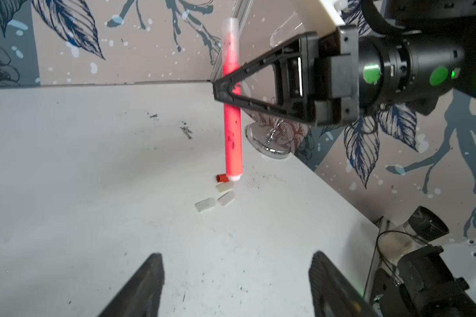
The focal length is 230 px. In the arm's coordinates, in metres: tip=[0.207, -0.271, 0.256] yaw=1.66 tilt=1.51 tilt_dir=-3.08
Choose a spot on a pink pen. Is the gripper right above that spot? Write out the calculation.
Pink pen: pixel (226, 57)
Spot straight below the gripper: below the image
Error right in the image ≈ -0.021 m
Error up in the image ≈ 0.143 m
Image right, in the arm's axes = (cos(yaw), sin(yaw)) = (cos(1.66), sin(1.66)) = (-0.089, 0.996)
Image up, in the arm's axes = (-sin(yaw), cos(yaw)) = (-0.996, -0.089)
Move = error right × image right + error up × image up = -0.021 × (-0.089, 0.996) + 0.143 × (-0.996, -0.089) = (-0.141, -0.034) m
Target = tip + move = (0.207, -0.271) + (-0.141, -0.034) = (0.066, -0.305) m
Distance to move = √((-0.141)² + (-0.034)²) = 0.145 m
Lined up (within 0.02 m)? 0.145 ≥ 0.02, so no
